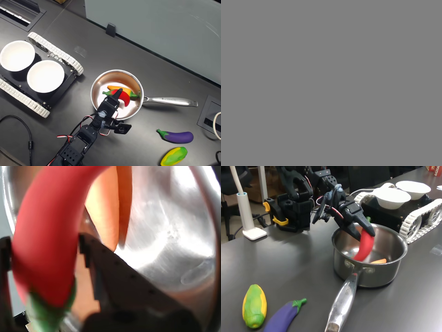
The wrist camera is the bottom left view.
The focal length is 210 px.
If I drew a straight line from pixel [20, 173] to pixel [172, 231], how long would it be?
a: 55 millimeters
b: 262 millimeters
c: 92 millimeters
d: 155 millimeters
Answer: d
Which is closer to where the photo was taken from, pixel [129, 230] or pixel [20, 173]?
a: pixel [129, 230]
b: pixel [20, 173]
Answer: b
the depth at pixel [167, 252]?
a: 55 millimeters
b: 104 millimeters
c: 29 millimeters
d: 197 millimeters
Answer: d
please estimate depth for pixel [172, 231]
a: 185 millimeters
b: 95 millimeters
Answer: a
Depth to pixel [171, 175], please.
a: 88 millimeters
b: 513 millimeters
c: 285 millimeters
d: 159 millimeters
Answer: d
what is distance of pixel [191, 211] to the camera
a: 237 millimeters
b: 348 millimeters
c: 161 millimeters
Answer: c
